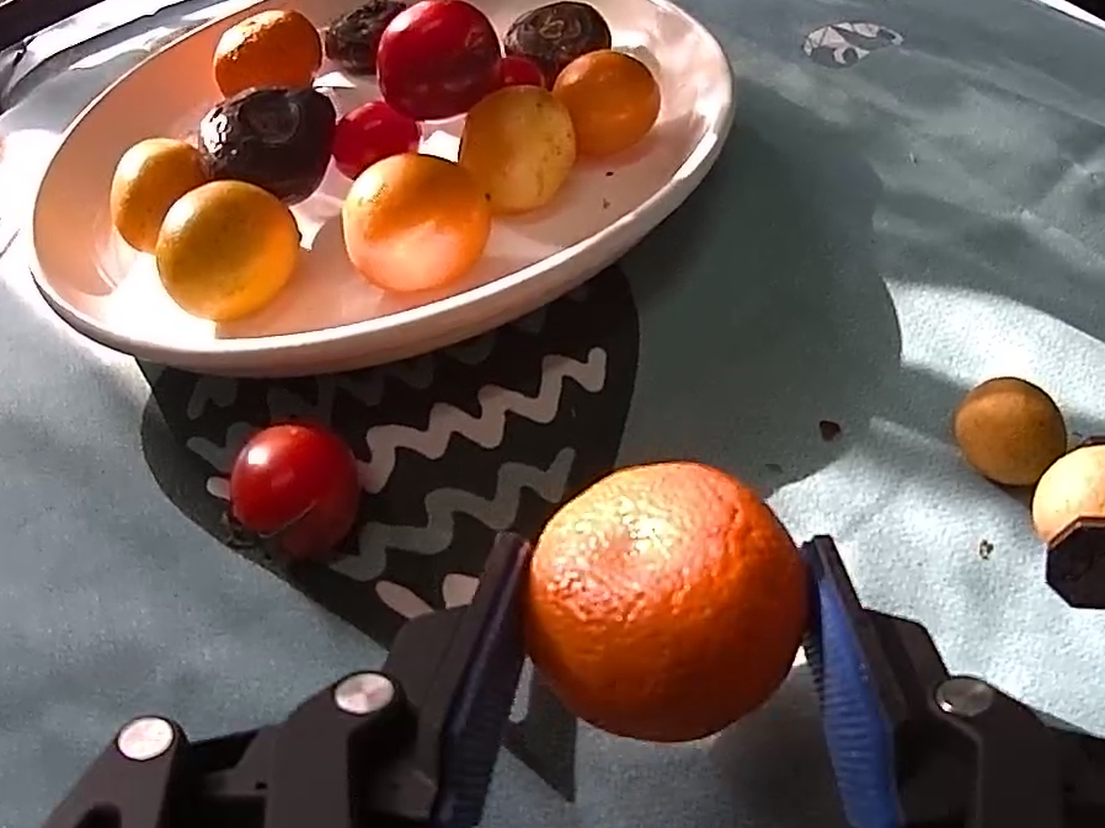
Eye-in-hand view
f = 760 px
Question: If the robot visits the shiny red tomato at pixel <370, 131> first and then the orange at pixel <665, 586>, which way does it travel between them, right or left?
1: right
2: left
Answer: 1

Question: With focus locked on the orange at pixel <665, 586>, does the shiny red tomato at pixel <370, 131> sit behind the focus or in front of the focus?
1: in front of the focus
2: behind the focus
Answer: 2

Question: Poking the shiny red tomato at pixel <370, 131> so it moves away from the image's vertical centre line: right or left side?
1: left
2: right
Answer: 2

Question: If the orange at pixel <665, 586> and the shiny red tomato at pixel <370, 131> swapped places, would the orange at pixel <665, 586> look bigger to the camera afterward?
1: no
2: yes
Answer: 1

